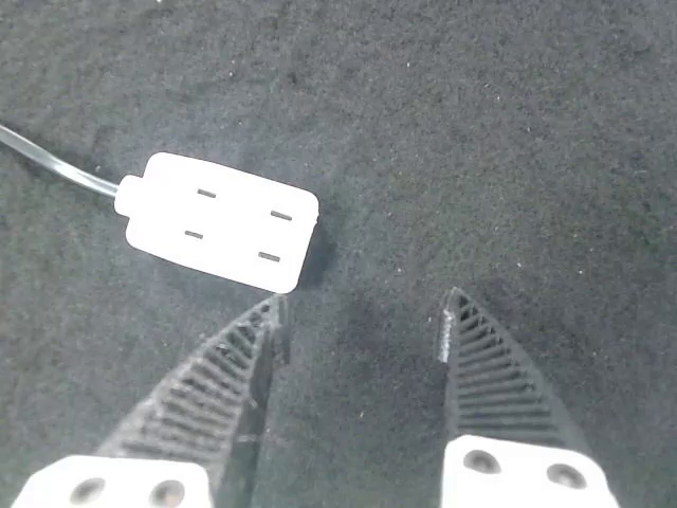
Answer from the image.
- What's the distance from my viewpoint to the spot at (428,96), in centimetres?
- Depth: 16.0 centimetres.
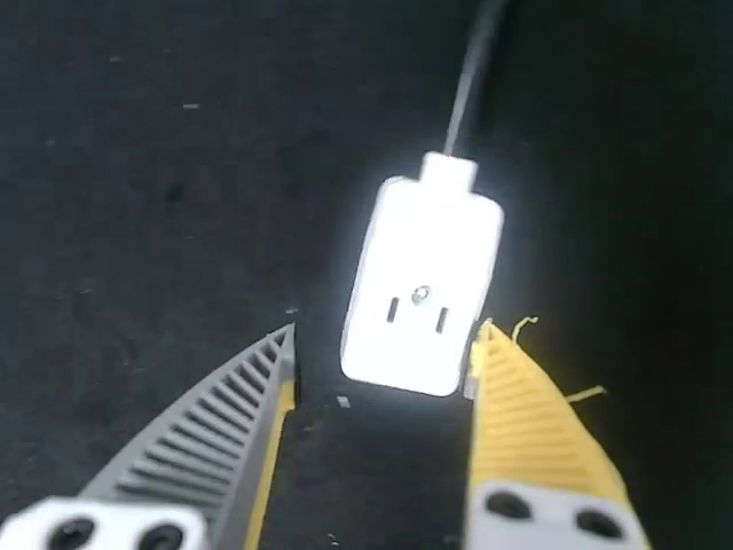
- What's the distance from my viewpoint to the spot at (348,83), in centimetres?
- Depth: 13.5 centimetres.
